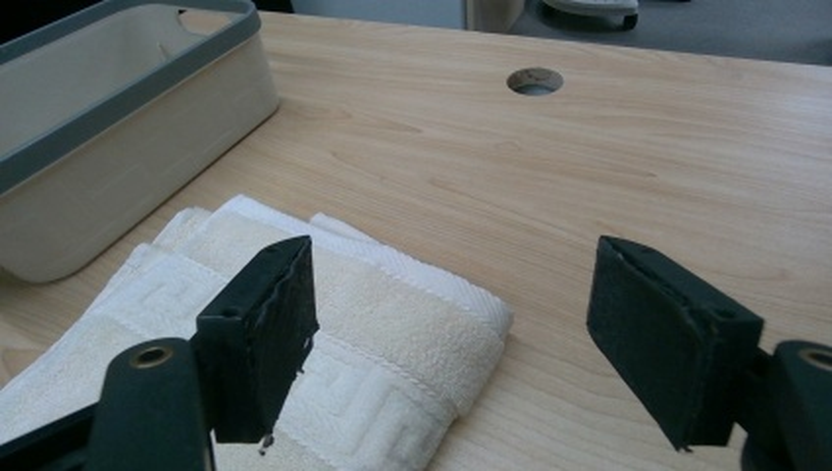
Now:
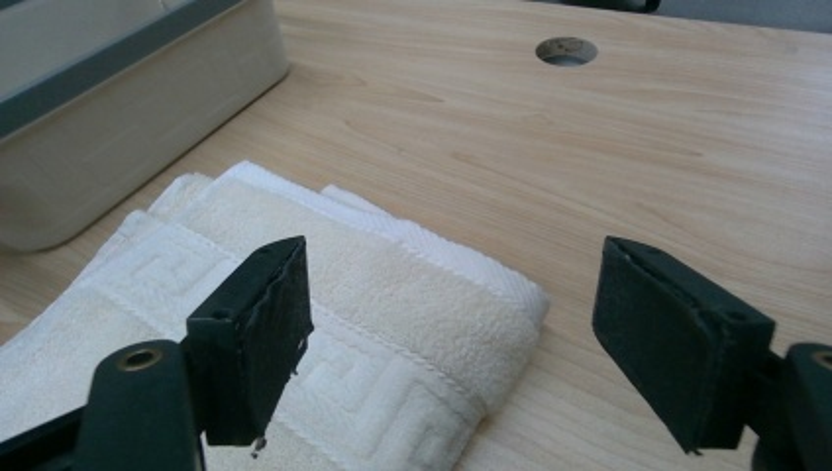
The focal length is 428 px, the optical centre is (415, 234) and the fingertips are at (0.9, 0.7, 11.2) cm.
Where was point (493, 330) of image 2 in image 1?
[461, 341]
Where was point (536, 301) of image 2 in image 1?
[500, 314]
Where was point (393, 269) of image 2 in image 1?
[373, 290]
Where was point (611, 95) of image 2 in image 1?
[575, 121]
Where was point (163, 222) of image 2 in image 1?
[167, 253]
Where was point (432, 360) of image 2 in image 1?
[407, 368]
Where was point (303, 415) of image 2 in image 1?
[294, 419]
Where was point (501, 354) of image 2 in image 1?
[468, 361]
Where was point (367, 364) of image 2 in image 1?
[350, 373]
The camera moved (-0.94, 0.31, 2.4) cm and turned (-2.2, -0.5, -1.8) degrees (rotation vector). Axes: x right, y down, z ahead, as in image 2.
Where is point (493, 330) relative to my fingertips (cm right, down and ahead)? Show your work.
Match in image 1: (461, 341)
Lens distortion: small
Corrected for the turn = (461, 341) rotated by (2.2, 0.5, 1.8) degrees = (461, 325)
Parallax in x = 461 - 493 = -32 px
Pixels from centre = 461 - 415 = 46 px
Depth = (focal length * move right - pixels from centre * move ahead) / parallax = (428 * (-0.94) - 46 * 2.4) / (-32) = (-402.32 - 110.4) / (-32) = -512.72 / (-32) = 16.0 cm
Right of the camera = (x - centre x) * depth / focal length = (493 - 415) * 16.0 / 428 = 2.9 cm
Down from the camera = (y - centre y) * depth / focal length = (330 - 234) * 16.0 / 428 = 3.6 cm
From the fingertips = (right, down, depth) - fingertips = (2.9, 3.6, 16.0) - (0.9, 0.7, 11.2) = (2.0, 2.9, 4.8) cm
Between the fingers? no
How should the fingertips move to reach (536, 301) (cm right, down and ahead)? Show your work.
Match in image 1: (500, 314)
Lens distortion: small
Corrected for the turn = (500, 314) rotated by (2.2, 0.5, 1.8) degrees = (501, 300)
Parallax in x = 501 - 536 = -35 px
Pixels from centre = 501 - 415 = 86 px
Depth = (focal length * move right - pixels from centre * move ahead) / parallax = (428 * (-0.94) - 86 * 2.4) / (-35) = (-402.32 - 206.4) / (-35) = -608.72 / (-35) = 17.4 cm
Right of the camera = (x - centre x) * depth / focal length = (536 - 415) * 17.4 / 428 = 4.9 cm
Down from the camera = (y - centre y) * depth / focal length = (301 - 234) * 17.4 / 428 = 2.7 cm
From the fingertips = (right, down, depth) - fingertips = (4.9, 2.7, 17.4) - (0.9, 0.7, 11.2) = (4.0, 2.0, 6.2) cm
Between the fingers? no
